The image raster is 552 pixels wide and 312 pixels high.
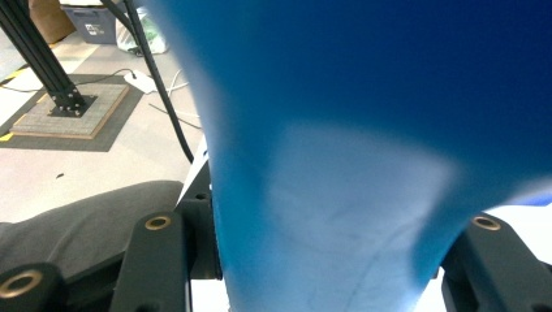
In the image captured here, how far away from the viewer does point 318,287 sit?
0.07 meters

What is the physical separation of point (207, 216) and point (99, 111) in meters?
1.81

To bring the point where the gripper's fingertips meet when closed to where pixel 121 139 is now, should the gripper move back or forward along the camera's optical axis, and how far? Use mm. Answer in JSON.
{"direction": "forward", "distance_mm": 1308}

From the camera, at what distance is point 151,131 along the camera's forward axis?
4.785ft

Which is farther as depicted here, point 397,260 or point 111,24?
point 111,24

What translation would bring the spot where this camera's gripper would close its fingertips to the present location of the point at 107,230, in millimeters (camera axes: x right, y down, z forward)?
(-218, 87, 237)

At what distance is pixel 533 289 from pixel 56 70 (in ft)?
6.40

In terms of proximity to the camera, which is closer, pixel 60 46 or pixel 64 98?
pixel 64 98

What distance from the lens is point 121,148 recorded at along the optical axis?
54.22 inches

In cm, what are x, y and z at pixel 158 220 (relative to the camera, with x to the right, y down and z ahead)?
(-3.1, 1.7, 7.6)

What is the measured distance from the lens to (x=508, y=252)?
61 millimetres

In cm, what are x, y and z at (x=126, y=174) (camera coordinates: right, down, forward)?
(-66.6, 8.7, 126.4)

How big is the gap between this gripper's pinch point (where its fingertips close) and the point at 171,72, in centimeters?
201.4

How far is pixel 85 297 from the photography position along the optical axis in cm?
6.3

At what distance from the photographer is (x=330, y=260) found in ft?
0.21

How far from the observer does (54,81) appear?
59.07 inches

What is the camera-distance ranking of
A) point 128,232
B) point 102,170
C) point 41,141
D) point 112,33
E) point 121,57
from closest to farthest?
point 128,232, point 102,170, point 41,141, point 121,57, point 112,33

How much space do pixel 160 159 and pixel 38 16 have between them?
6.293ft

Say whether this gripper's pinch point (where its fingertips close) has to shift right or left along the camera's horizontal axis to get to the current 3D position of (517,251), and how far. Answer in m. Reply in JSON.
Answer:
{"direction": "right", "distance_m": 0.045}

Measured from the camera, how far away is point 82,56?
2081 millimetres

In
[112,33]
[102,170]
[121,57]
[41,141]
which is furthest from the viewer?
[112,33]

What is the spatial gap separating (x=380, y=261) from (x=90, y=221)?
390 millimetres

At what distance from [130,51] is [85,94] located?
1.970 feet

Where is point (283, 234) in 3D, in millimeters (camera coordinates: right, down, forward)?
(2, 17, 61)

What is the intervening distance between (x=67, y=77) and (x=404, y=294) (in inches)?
76.86

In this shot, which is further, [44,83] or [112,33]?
[112,33]

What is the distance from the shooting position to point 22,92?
5.772 feet
